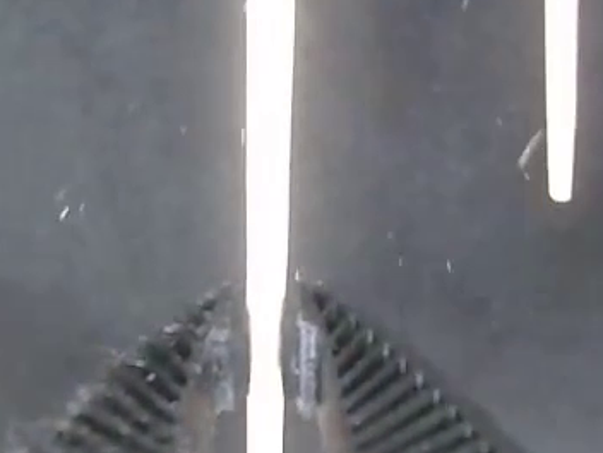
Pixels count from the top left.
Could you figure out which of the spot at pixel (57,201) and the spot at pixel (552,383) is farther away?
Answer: The spot at pixel (552,383) is more distant.
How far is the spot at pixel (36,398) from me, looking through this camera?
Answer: Its depth is about 18.8 centimetres.
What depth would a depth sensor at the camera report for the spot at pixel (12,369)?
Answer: The depth is 18.3 centimetres.
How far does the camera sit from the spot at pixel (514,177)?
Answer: Roughly 17.7 centimetres.
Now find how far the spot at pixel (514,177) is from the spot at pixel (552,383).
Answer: It comes to 6.4 centimetres.
